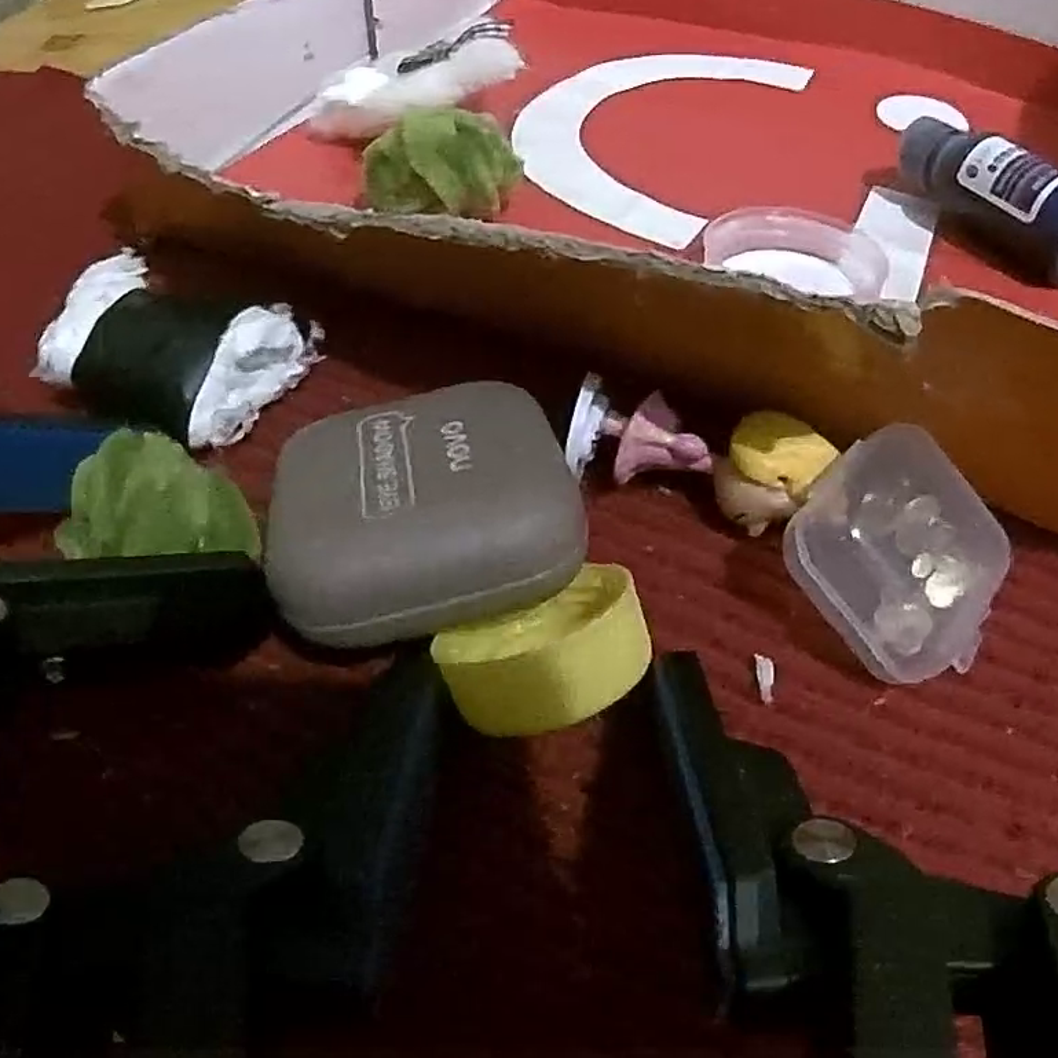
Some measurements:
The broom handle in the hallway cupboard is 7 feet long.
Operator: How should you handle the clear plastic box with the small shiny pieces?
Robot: Grip it gently and keep it level.
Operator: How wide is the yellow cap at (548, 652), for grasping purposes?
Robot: 0.018 metres
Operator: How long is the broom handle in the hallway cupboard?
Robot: 7 feet
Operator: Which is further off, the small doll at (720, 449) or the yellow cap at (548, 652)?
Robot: The small doll
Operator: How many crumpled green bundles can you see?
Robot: You can see two crumpled green bundles.
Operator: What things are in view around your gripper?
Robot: Grey case, yellow cap, small doll, clear plastic box, green bundles, black-and-white bundle, dark bottle, pink-rimmed round lid, fork, cardboard box
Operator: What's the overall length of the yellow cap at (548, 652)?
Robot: 0.028 metres
